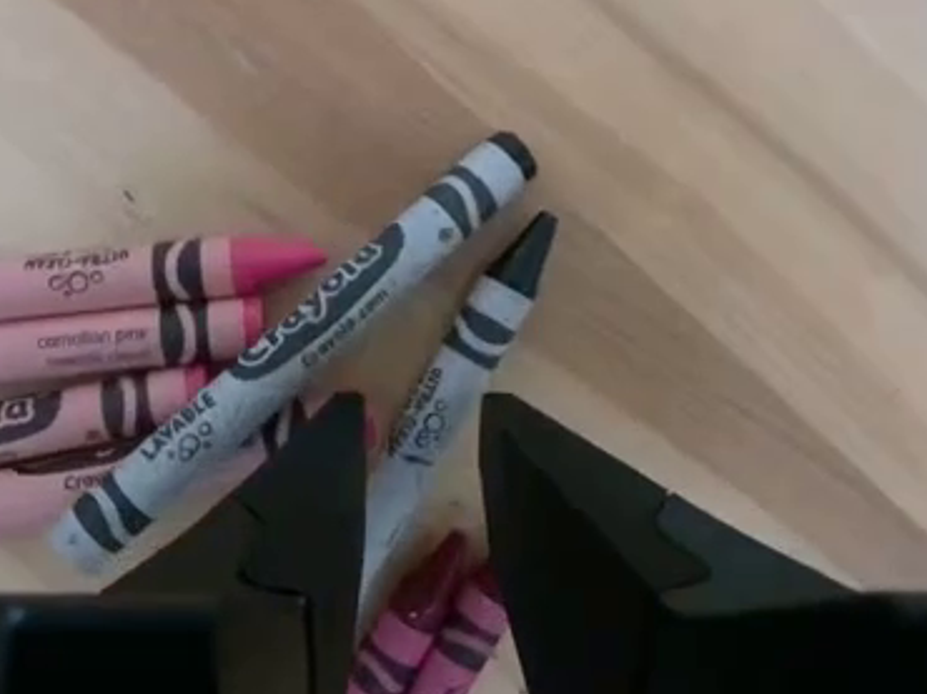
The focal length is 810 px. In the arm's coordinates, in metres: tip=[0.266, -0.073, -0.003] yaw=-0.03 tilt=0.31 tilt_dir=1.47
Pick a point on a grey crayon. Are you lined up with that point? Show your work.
Grey crayon: pixel (439, 409)
Going straight down, the gripper lands at: (426, 414)
Offset right in the picture ~ 0.001 m
Offset up in the picture ~ 0.000 m
Picture right, in the arm's axes = (cos(yaw), sin(yaw)) = (cos(-0.03), sin(-0.03)) = (1.000, -0.030)
Picture up, in the arm's axes = (-sin(yaw), cos(yaw)) = (0.030, 1.000)
Move = offset right * picture right + offset up * picture up = 0.001 * (1.000, -0.030) + 0.000 * (0.030, 1.000) = (0.001, 0.000) m
Goal = tip + move = (0.266, -0.073) + (0.001, 0.000) = (0.267, -0.073) m
Distance to move = sqrt(0.001**2 + 0.000**2) = 0.001 m
Lined up (within 0.02 m)? 0.001 < 0.02, so yes
